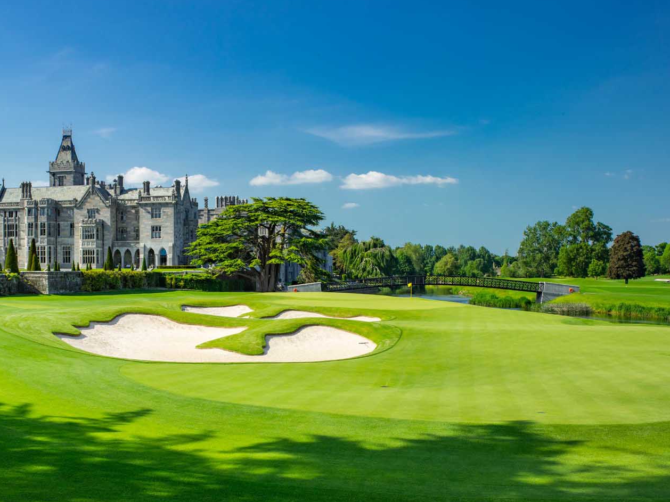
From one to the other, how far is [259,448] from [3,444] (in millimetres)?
3826

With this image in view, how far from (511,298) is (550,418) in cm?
5599

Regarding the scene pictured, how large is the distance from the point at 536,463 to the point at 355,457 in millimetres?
2735

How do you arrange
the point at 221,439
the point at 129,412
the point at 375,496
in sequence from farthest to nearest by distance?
the point at 129,412 → the point at 221,439 → the point at 375,496

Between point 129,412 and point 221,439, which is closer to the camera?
point 221,439

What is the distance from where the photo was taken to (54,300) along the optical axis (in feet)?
122

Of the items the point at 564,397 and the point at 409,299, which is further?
the point at 409,299

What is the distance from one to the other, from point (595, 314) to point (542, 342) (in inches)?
1403

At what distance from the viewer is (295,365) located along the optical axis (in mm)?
17584

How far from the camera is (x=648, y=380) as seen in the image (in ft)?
45.3

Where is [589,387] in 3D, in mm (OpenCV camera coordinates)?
(6414, 3441, 13364)

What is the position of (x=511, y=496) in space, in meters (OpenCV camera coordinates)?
(2.14, 2.99, 6.44)

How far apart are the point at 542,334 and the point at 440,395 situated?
1188 cm

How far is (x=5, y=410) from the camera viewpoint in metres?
9.93

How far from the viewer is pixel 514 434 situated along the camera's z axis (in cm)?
960

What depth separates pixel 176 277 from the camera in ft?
192

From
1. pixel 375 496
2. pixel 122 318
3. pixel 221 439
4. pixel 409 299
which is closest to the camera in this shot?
pixel 375 496

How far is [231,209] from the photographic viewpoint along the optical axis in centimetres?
6138

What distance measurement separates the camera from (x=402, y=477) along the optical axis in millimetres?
7182

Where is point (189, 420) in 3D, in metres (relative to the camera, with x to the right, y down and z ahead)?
(-2.81, 3.29, 10.06)

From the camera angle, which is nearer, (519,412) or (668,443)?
(668,443)

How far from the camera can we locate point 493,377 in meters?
15.2

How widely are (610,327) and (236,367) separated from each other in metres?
20.0
